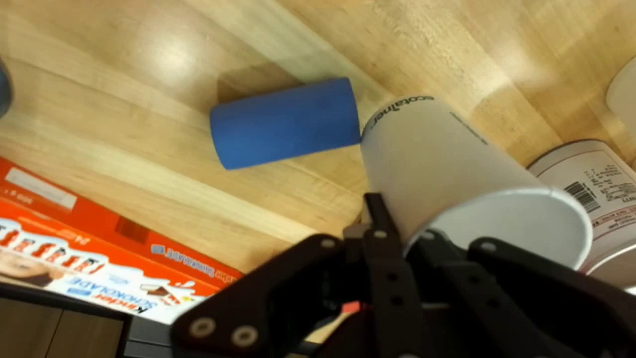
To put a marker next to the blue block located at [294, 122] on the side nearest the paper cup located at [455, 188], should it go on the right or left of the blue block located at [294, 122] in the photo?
right
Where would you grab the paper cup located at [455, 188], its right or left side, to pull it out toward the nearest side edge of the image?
right
